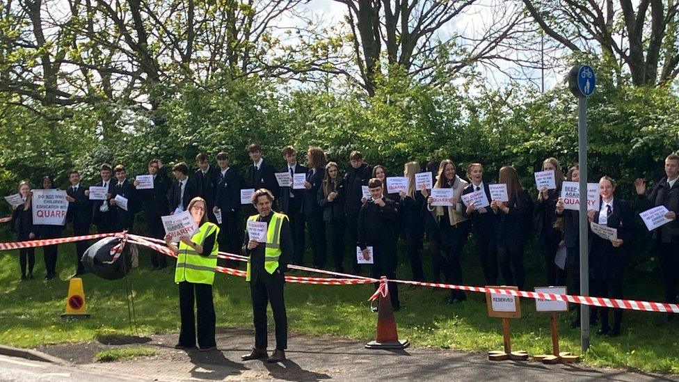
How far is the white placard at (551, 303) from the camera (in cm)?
1008.6
